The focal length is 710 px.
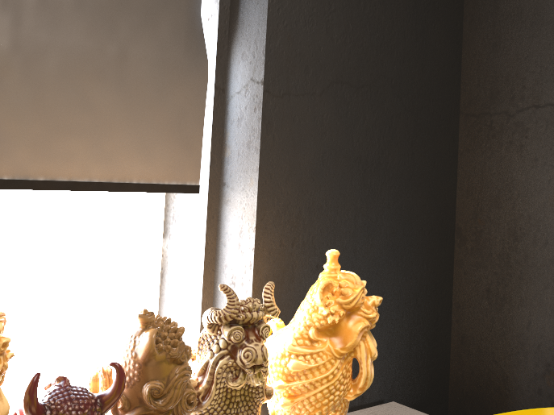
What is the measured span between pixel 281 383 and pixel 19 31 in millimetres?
1254

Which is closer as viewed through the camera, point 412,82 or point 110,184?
point 110,184

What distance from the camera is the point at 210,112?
2.52 meters

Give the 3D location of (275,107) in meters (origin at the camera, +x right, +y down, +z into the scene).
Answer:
(-0.01, -0.34, 2.41)

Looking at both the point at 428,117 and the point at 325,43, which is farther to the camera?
the point at 428,117

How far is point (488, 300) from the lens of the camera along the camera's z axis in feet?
9.89

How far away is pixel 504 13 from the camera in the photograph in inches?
115

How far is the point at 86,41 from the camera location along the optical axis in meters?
2.17

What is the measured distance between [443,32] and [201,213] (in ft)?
4.32

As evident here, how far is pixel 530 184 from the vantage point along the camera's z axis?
286 centimetres

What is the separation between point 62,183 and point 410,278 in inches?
57.7

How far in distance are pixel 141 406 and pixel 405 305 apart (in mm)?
1501

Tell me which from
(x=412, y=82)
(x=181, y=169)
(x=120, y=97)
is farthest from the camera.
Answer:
(x=412, y=82)

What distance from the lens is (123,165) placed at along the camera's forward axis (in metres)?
2.30

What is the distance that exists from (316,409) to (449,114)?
5.01 ft

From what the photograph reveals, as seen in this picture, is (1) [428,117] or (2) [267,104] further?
(1) [428,117]

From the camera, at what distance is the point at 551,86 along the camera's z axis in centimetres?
278

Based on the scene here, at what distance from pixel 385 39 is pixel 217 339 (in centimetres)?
145

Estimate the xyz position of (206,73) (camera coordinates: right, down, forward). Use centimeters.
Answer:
(-25, -47, 247)

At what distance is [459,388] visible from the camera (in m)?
3.13

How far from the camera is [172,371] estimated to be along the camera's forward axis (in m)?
1.69

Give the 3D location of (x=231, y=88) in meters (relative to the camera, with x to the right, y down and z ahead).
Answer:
(-0.16, -0.42, 2.50)

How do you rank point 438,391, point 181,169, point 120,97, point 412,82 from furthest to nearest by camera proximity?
point 438,391, point 412,82, point 181,169, point 120,97
